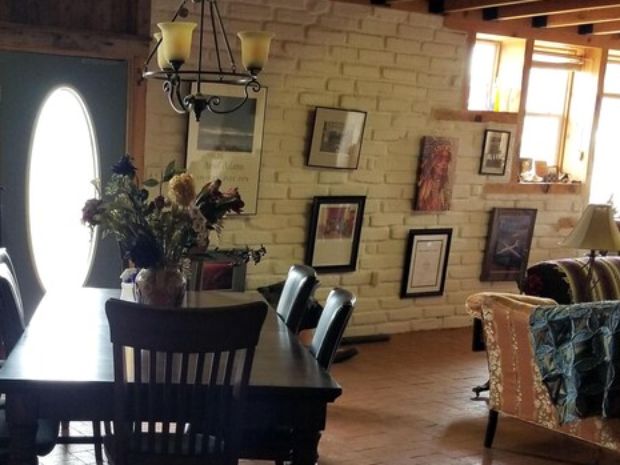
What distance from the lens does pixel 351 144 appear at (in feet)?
19.1

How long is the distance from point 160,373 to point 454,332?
4.29 meters

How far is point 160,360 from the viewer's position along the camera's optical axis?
2.70 m

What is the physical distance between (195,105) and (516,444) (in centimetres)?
248

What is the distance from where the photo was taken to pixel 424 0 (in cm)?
604

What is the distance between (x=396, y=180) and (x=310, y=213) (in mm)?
777

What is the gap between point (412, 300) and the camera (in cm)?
638

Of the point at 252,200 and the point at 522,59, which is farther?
the point at 522,59

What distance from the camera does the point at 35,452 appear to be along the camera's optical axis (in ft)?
8.39

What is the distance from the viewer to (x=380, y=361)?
18.2 ft

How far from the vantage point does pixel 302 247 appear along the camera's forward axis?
5.78m

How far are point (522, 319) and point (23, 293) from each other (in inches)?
114

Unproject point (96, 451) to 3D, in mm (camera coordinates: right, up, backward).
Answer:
(-918, -943, -3608)

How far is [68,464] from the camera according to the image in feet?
11.9

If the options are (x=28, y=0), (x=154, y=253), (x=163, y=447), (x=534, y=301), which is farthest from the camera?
(x=28, y=0)

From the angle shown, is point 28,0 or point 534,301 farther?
point 28,0

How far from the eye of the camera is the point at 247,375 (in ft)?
7.91

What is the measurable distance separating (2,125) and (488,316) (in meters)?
2.88

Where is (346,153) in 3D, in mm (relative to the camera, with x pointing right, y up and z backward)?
(253, 549, -5822)

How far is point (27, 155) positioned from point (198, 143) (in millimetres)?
1015

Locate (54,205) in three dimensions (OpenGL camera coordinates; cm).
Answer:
(-151, 16, -499)

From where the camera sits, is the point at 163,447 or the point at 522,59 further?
the point at 522,59

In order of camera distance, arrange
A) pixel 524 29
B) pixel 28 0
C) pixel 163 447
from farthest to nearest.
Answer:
pixel 524 29, pixel 28 0, pixel 163 447
